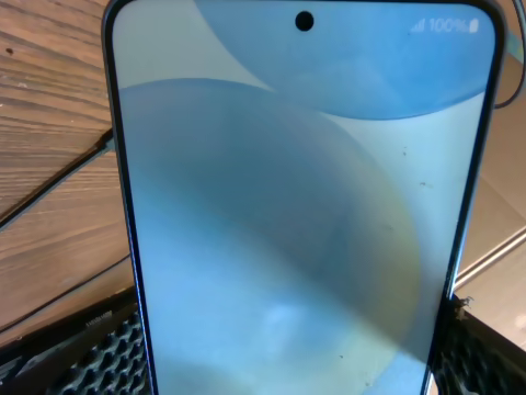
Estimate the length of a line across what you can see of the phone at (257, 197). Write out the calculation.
Actual size ≈ 7.6 cm
Edge pixels: (124, 197), (471, 197)
Size in pixels = 471 - 124 = 347 px
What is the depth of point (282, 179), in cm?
7.7
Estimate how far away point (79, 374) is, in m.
0.060
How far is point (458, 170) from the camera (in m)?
0.075
